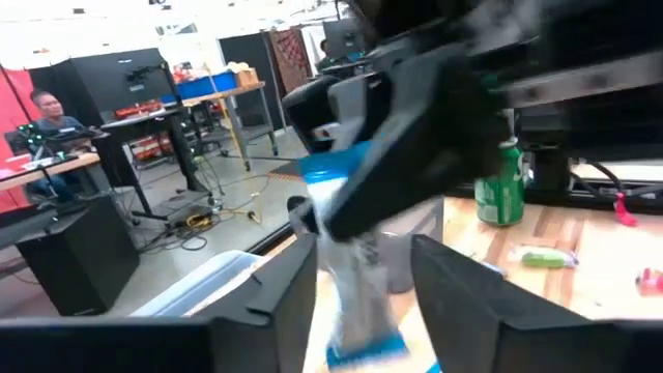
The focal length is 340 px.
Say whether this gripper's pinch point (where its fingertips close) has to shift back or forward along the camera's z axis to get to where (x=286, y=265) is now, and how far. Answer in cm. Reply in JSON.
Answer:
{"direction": "back", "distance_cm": 3.0}

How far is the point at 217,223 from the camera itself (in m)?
2.920

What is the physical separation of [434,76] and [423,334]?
0.294m

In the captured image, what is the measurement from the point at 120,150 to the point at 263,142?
241.0 cm

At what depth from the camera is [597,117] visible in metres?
0.121

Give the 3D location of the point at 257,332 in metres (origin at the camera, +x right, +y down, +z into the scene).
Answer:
(-0.011, 0.021, 0.048)

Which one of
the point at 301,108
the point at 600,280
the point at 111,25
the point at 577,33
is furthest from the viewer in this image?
the point at 111,25

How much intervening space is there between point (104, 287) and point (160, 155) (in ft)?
9.219

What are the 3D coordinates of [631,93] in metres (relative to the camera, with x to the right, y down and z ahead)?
(0.097, -0.031, 0.109)

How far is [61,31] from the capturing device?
386.8 cm

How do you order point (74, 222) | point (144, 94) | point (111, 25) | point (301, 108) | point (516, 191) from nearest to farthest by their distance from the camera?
point (301, 108)
point (516, 191)
point (74, 222)
point (144, 94)
point (111, 25)

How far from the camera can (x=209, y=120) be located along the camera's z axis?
4571mm

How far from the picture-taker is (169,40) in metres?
4.425

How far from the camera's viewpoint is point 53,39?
383.3 cm

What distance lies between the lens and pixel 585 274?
370 millimetres

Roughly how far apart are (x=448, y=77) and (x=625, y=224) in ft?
1.529

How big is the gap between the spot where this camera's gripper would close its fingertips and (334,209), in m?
0.019

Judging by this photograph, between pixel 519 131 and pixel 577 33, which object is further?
pixel 519 131

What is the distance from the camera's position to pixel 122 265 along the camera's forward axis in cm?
225.0

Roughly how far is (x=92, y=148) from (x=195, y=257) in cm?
122.8

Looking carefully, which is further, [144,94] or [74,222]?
[144,94]

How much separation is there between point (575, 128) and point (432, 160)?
0.054 meters

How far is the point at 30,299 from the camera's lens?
2.230 meters

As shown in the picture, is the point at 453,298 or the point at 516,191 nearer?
the point at 453,298

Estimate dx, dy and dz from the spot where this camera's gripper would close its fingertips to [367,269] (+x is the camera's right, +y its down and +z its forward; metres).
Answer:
(0.002, 0.011, 0.016)

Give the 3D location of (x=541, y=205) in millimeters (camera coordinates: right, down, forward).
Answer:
(321, 25, 518)

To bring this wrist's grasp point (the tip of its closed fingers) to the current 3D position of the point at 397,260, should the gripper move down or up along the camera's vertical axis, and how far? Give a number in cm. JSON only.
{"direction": "down", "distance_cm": 6.3}
